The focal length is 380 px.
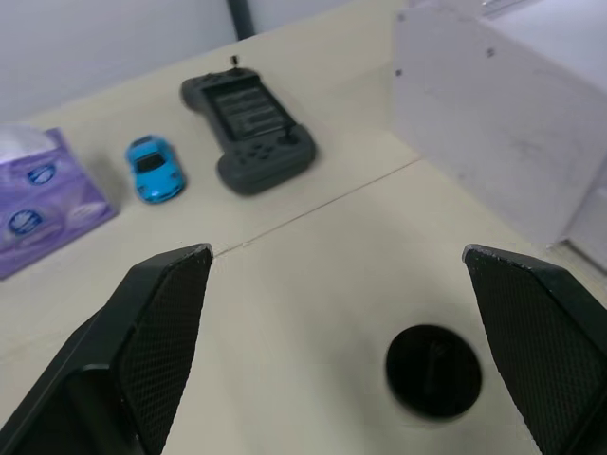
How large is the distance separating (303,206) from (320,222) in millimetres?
24

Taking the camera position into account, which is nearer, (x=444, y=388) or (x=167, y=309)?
(x=167, y=309)

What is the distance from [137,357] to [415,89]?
1.010ft

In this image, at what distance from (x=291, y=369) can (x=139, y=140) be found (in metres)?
0.289

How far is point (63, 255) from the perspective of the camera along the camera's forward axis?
1.066 feet

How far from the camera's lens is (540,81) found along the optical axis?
8.34 inches

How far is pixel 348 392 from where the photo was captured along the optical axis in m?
0.216

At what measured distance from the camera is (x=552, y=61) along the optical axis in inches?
7.93

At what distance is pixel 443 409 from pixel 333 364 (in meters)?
0.068

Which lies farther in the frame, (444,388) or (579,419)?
(444,388)

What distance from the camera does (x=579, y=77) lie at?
193 mm

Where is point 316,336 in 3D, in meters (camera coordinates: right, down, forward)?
(0.008, 0.072, 0.243)

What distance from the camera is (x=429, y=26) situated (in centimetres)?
26.2

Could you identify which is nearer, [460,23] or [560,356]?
[560,356]

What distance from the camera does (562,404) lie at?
6.4cm

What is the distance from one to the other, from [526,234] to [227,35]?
0.622 metres

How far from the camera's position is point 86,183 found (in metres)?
0.324

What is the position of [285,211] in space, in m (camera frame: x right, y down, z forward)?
(-0.016, -0.012, 0.325)

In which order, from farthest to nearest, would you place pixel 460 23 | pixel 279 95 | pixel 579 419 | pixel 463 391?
pixel 279 95 → pixel 460 23 → pixel 463 391 → pixel 579 419

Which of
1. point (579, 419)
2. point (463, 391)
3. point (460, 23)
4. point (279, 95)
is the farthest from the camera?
point (279, 95)

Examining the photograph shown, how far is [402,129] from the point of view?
0.356 m

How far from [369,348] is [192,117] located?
0.345 m

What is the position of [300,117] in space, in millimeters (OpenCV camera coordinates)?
(-5, -121, 416)
